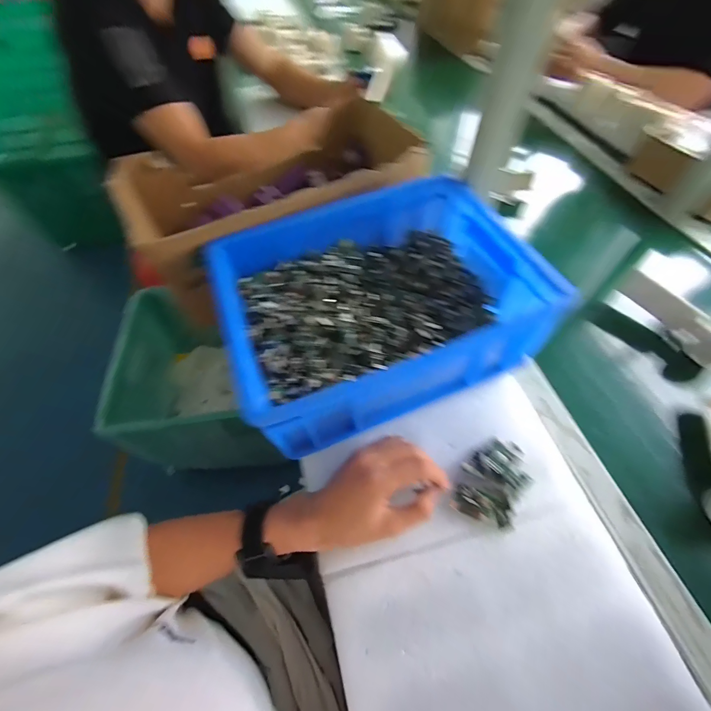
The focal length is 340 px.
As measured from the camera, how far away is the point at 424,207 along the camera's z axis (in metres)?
0.473

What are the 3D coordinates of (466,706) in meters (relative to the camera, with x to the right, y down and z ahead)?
(0.088, 0.279, 0.272)

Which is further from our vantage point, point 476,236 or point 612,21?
point 612,21

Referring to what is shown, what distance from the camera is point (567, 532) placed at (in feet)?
1.065

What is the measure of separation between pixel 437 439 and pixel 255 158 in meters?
0.677

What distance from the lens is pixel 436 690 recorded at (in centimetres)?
27.9

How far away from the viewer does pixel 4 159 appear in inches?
59.32

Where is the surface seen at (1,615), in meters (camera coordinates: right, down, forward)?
(-0.182, 0.133, 0.173)

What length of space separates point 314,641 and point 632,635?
1.056ft

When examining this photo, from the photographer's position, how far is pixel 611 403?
0.441 m

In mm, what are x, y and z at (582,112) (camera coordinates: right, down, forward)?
(537, -578, 790)

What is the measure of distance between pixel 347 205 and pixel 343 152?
10.44 inches

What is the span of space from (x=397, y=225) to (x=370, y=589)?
441 millimetres

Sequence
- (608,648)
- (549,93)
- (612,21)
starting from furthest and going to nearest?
(612,21)
(549,93)
(608,648)

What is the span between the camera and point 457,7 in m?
1.118

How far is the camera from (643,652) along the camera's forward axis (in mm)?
279

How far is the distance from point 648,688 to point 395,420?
0.290 m

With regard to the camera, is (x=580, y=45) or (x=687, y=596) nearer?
(x=687, y=596)

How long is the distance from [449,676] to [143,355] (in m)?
1.026

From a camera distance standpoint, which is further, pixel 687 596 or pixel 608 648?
pixel 687 596

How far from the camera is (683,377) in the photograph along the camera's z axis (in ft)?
1.648

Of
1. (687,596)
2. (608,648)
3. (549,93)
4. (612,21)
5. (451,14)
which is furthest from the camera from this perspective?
(451,14)

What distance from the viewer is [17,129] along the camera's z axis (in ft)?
4.809
